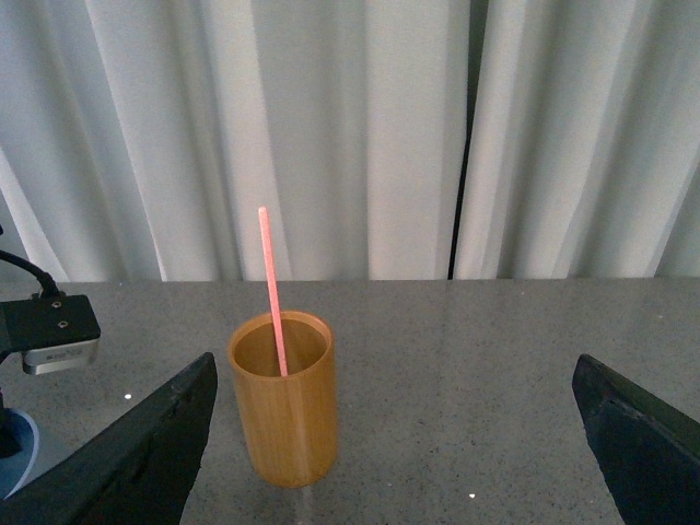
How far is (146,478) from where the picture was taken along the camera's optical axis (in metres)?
0.07

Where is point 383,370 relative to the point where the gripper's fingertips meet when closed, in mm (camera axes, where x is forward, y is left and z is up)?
(387, -28, -92)

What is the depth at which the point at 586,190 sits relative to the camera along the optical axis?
575 mm

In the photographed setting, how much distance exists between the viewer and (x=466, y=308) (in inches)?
23.10

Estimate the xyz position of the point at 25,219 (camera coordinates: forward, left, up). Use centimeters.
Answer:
(59.2, 44.7, 6.7)

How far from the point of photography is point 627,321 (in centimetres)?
56.2

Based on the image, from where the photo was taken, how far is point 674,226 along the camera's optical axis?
637mm

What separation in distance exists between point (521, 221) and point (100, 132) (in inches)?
24.11

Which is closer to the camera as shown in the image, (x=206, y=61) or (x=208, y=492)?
(x=208, y=492)

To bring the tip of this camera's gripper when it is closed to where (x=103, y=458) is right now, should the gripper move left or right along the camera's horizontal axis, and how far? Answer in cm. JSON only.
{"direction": "left", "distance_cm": 4.6}

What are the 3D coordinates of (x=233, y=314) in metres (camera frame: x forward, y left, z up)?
(0.581, 0.157, -0.062)

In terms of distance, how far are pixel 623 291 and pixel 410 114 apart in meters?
0.40

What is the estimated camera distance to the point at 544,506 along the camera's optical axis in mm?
350

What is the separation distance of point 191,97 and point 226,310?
279mm

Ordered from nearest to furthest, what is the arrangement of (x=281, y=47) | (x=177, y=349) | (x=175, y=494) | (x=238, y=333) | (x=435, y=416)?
(x=175, y=494), (x=238, y=333), (x=435, y=416), (x=281, y=47), (x=177, y=349)

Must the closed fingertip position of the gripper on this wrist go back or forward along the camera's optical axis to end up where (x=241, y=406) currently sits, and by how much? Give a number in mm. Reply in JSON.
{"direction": "forward", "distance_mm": 232}

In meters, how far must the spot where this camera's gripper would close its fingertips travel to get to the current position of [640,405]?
0.05

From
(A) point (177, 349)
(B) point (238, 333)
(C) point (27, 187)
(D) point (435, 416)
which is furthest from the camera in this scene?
(C) point (27, 187)

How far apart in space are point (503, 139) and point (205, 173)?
400mm

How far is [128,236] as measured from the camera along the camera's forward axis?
68.2 cm

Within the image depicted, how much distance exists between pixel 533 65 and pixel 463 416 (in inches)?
16.30

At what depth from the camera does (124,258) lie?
69.9 centimetres

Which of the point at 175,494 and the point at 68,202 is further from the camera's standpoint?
the point at 68,202

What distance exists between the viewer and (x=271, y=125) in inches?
20.63

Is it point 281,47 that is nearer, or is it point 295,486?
point 295,486

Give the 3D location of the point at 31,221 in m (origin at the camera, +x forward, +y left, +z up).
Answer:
(0.593, 0.440, 0.064)

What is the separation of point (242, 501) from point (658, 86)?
0.67m
